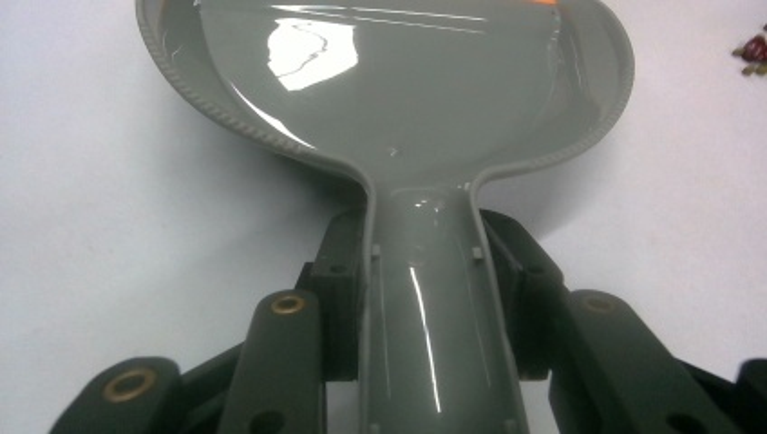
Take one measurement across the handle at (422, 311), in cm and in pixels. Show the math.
Real size ≈ 2.8 cm
Endpoints: (364, 311), (500, 311)
Apparent size = 500 - 364 = 136 px
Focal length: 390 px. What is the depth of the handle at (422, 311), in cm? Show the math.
Depth = focal length · real size / apparent size = 390 · 2.8 / 136 = 8.0 cm
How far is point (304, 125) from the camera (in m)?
0.150
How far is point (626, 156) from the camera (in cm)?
16.5
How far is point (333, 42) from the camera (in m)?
0.174
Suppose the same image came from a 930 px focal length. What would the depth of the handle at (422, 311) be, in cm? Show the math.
Depth = focal length · real size / apparent size = 930 · 2.8 / 136 = 19.1 cm
